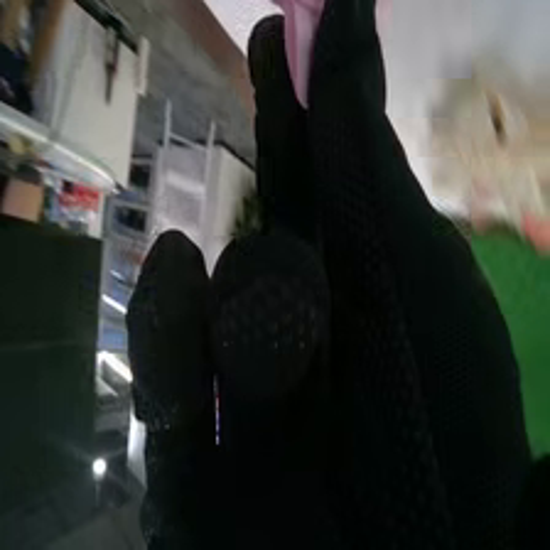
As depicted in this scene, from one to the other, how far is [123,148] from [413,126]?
83.02 inches

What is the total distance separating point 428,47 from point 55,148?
586mm

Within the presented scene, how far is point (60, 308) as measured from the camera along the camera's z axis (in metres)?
0.661

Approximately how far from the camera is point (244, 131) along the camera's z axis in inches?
100.41

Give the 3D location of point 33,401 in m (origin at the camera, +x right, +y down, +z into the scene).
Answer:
(-0.555, 0.164, 0.624)

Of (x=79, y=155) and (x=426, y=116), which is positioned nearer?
(x=426, y=116)

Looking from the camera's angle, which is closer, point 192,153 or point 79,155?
point 79,155

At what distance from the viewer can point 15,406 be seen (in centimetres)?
60.1

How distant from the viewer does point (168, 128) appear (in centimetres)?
261.6

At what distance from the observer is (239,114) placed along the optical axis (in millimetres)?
2306

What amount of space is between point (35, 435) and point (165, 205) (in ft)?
7.695

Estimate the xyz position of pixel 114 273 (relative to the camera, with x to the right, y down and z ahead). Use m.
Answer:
(-2.424, 0.004, 4.091)

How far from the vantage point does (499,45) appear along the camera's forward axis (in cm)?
12.0

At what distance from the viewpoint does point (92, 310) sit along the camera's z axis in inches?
28.65

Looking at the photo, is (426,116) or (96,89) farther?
(96,89)

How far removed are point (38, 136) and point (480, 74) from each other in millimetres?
581

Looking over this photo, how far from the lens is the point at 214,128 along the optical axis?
267.3 cm
